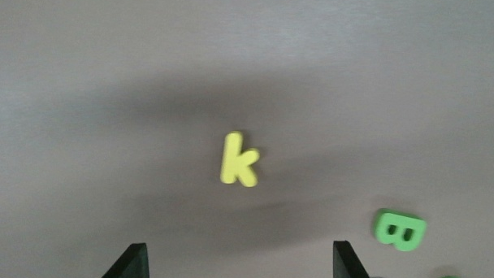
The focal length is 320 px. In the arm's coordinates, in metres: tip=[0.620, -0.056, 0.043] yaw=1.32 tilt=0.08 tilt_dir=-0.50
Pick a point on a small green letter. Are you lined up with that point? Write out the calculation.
Small green letter: at (401, 230)
Spot straight below the gripper: (246, 206)
Offset right in the image ≈ 0.103 m
Offset up in the image ≈ -0.015 m
Image right, in the arm's axes = (cos(yaw), sin(yaw)) = (cos(1.32), sin(1.32)) = (0.248, 0.969)
Image up, in the arm's axes = (-sin(yaw), cos(yaw)) = (-0.969, 0.248)
Move = offset right × image right + offset up × image up = 0.103 × (0.248, 0.969) + (-0.015) × (-0.969, 0.248) = (0.040, 0.096) m
Goal = tip + move = (0.620, -0.056) + (0.040, 0.096) = (0.660, 0.040) m
Distance to move = √(0.040² + 0.096²) = 0.104 m
Lined up (within 0.02 m)? 0.104 ≥ 0.02, so no
